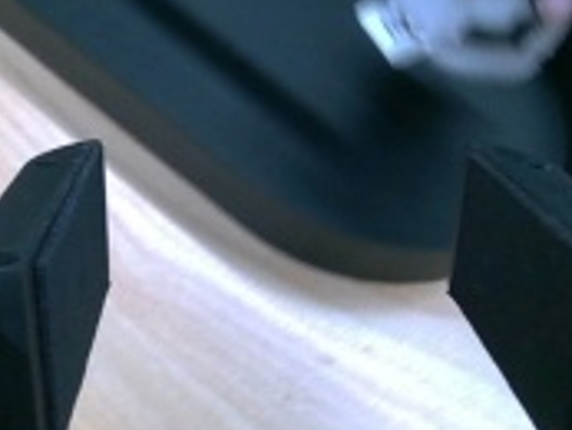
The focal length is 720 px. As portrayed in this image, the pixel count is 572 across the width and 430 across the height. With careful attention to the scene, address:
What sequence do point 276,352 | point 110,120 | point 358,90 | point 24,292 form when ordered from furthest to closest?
point 358,90
point 110,120
point 276,352
point 24,292

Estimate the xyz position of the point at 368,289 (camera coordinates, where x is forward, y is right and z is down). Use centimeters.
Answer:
(23.8, 2.6, 2.4)

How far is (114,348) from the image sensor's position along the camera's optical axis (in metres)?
0.21

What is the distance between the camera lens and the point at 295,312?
23.0 centimetres

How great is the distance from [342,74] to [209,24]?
0.179 ft

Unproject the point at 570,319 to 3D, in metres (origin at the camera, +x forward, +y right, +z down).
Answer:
(0.081, 0.030, 0.011)

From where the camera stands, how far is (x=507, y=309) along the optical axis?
0.309 feet

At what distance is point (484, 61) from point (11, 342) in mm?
181

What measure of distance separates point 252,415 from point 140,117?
0.326ft

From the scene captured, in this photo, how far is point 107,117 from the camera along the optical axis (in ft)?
0.82

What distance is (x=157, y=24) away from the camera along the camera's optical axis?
270 mm

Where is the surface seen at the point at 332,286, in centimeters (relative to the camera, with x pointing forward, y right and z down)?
(23.6, 1.4, 2.3)

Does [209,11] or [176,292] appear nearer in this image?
[176,292]

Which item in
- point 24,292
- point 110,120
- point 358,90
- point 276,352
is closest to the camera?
point 24,292

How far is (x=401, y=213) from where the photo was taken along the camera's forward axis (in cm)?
25.0

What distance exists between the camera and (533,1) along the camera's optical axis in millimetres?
195

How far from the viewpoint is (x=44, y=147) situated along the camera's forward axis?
24.1 cm

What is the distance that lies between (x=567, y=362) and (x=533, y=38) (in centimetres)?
14.7

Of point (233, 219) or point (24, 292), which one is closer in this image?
point (24, 292)

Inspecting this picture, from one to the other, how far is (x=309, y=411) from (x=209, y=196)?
2.95 inches

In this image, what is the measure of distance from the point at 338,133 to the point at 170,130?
0.07 m

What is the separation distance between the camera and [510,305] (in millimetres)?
94

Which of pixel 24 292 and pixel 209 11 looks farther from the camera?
pixel 209 11
